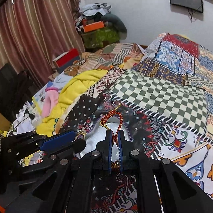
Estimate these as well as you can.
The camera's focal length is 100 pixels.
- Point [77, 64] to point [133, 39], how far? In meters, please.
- The distance from point [77, 64] to point [133, 39] is 1.134 meters.
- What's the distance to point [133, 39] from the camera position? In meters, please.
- Looking through the camera, point [133, 39] is about 1.305 meters away.
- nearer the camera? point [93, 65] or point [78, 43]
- Between point [93, 65] and point [78, 43], the one closer to the camera is point [93, 65].
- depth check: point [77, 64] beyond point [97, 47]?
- No.
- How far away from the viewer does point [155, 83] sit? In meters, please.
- From the viewpoint of this photo, point [155, 83] is 0.235 meters away.
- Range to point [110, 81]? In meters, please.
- The camera sees point [110, 81] at a depth of 0.307 meters.
